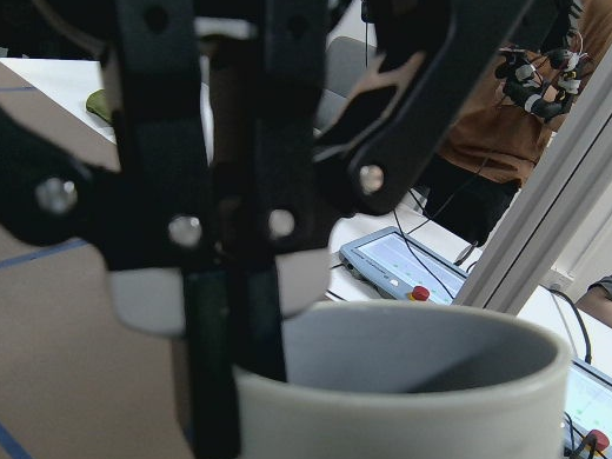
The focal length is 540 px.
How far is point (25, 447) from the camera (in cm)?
40.2
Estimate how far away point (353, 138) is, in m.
0.12
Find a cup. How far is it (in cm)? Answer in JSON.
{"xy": [408, 439], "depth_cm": 10.1}
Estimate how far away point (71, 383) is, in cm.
46.3
